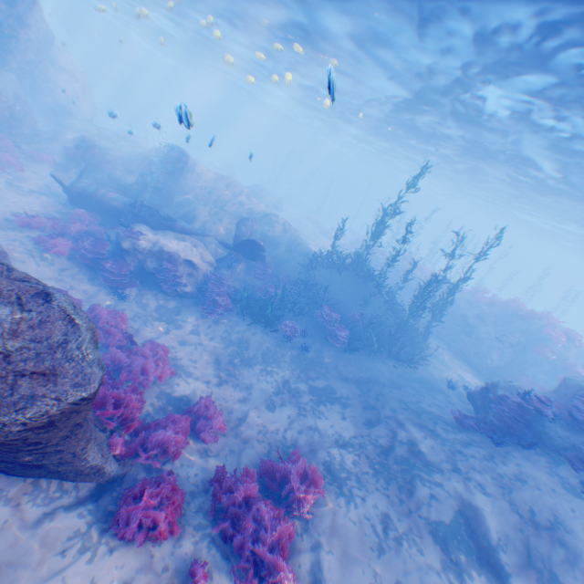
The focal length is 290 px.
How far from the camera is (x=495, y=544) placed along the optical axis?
250 inches

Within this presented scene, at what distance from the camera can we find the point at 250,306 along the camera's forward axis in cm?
1397

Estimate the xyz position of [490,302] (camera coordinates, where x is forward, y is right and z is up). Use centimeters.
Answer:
(2266, 1540, -81)

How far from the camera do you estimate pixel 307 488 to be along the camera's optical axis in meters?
6.95

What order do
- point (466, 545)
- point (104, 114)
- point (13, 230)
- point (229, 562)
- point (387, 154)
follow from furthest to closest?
point (104, 114) > point (387, 154) > point (13, 230) > point (466, 545) > point (229, 562)

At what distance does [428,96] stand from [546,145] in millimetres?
7042

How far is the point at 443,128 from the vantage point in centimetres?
2114

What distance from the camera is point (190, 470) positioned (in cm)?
665

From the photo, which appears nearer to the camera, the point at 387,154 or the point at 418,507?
the point at 418,507

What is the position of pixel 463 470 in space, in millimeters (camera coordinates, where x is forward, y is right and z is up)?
(7785, 4562, -4756)

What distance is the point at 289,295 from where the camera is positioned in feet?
51.6

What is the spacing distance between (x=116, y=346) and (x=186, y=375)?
2.41m

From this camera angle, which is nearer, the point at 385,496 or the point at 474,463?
the point at 385,496

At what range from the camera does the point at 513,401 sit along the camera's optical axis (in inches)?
356

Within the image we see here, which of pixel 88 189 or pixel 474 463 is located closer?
pixel 474 463

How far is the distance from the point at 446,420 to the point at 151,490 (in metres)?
9.08

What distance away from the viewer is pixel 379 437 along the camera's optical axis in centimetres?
911

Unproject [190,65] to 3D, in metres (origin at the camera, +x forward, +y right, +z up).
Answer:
(48.69, -16.96, 37.81)

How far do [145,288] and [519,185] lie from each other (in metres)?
31.2

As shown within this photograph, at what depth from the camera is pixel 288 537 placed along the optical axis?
5.82 metres

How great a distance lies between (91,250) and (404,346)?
52.3 feet

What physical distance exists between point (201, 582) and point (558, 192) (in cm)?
3118

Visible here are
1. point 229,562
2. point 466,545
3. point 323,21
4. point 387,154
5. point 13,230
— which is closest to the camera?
point 229,562
